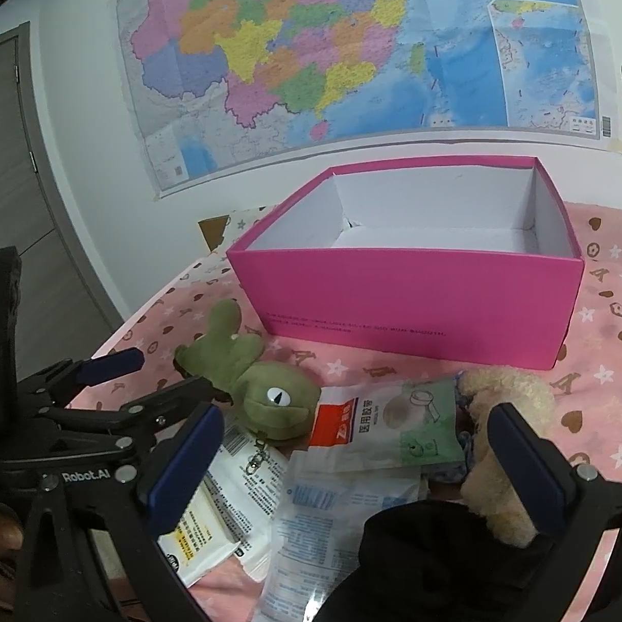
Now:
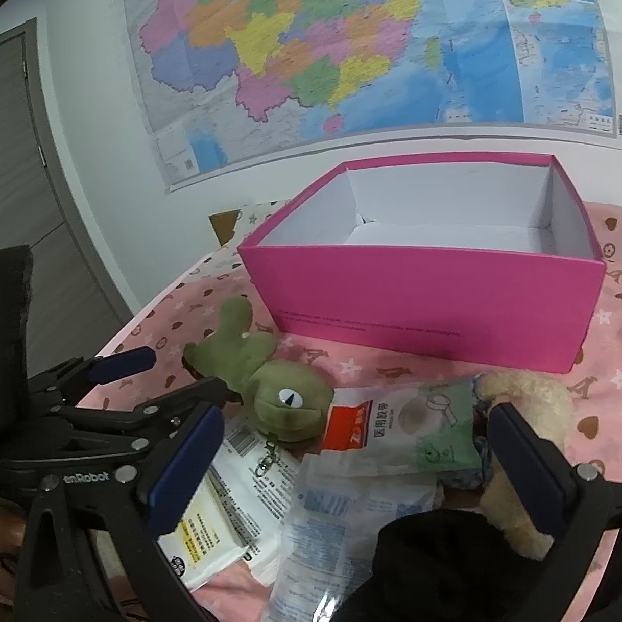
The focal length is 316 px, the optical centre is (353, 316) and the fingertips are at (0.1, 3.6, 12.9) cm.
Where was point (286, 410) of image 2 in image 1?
[274, 408]
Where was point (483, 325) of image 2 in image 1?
[467, 324]
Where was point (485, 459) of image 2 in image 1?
[468, 453]
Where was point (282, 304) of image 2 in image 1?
[270, 307]
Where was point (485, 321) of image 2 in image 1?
[467, 320]
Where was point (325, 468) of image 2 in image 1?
[312, 463]
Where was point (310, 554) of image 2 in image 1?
[300, 548]
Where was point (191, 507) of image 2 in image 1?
[189, 506]
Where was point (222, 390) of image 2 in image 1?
[207, 389]
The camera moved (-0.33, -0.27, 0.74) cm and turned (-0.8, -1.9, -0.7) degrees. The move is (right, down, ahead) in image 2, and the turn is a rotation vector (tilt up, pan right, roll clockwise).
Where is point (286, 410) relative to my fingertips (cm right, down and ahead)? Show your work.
Match in image 1: (274, 408)
Lens distortion: small
With the camera's turn undone = (274, 408) rotated by (0.8, 1.9, 0.7) degrees = (284, 402)
Parallax in y = 402 - 410 = -8 px, too small to triangulate
Depth by eye ≈ 18.9 cm
Right of the camera ≈ -4.2 cm
Down from the camera ≈ 5.9 cm
From the fingertips = (right, down, depth) - fingertips = (-4.2, 5.9, 18.9) - (0.1, 3.6, 12.9) = (-4.3, 2.3, 6.0) cm
Between the fingers? no
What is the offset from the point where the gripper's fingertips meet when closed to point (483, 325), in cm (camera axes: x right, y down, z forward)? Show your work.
Match in image 1: (467, 324)
Lens distortion: small
With the camera's turn undone = (467, 324) rotated by (0.8, 1.9, 0.7) degrees = (479, 321)
Parallax in x = 479 - 483 = -4 px, too small to triangulate
Depth by eye ≈ 21.0 cm
Right of the camera ≈ 9.2 cm
Down from the camera ≈ 0.6 cm
From the fingertips = (right, down, depth) - fingertips = (9.2, 0.6, 21.0) - (0.1, 3.6, 12.9) = (9.1, -3.0, 8.1) cm
Between the fingers? no
